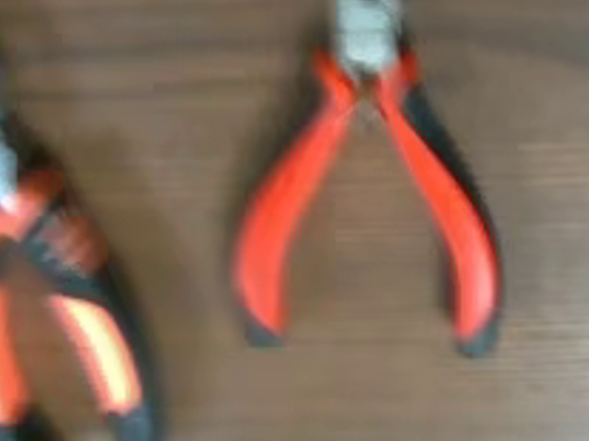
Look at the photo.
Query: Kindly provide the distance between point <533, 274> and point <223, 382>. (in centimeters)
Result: Approximately 9.4 centimeters
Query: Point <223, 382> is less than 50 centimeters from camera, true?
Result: Yes
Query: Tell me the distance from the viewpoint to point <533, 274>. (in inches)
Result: Approximately 9.4 inches
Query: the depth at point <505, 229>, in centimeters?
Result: Approximately 23.5 centimeters
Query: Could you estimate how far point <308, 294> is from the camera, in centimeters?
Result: Approximately 25.6 centimeters
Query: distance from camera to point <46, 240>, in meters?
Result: Approximately 0.245 meters
